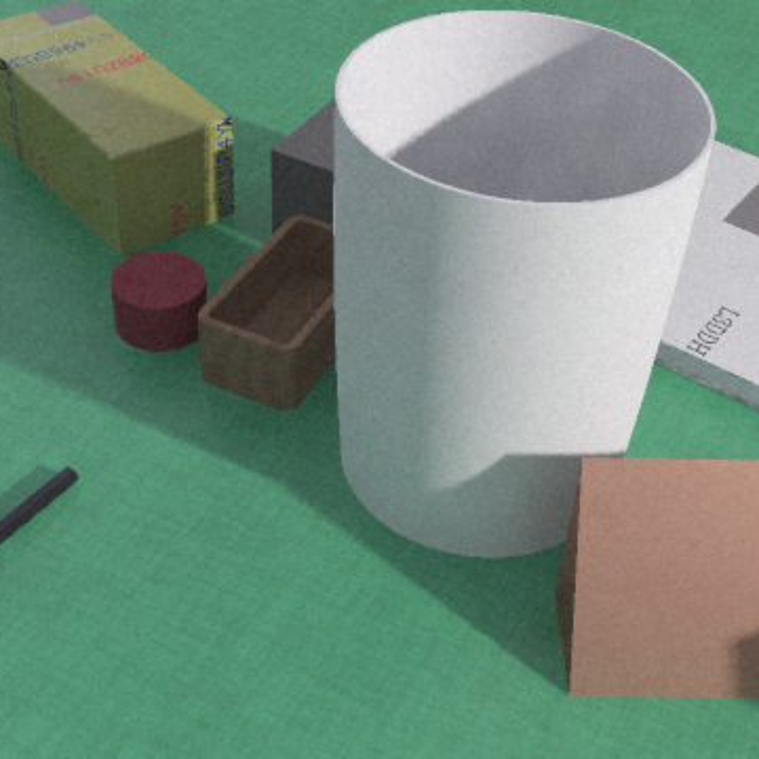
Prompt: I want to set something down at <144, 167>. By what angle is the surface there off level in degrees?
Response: 90

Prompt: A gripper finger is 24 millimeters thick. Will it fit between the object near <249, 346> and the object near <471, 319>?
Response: No

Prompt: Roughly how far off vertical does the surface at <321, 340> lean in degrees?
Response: 1

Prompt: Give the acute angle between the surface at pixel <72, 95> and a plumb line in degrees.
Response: 90

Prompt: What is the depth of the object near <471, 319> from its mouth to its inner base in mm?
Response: 116

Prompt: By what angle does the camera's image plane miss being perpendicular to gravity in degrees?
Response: 49

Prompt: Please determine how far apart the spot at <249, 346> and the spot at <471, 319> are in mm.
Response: 112

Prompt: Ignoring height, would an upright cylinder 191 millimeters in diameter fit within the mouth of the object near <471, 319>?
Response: No

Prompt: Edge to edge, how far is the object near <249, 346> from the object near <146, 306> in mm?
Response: 9

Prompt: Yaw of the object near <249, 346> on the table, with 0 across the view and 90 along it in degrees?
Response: 64

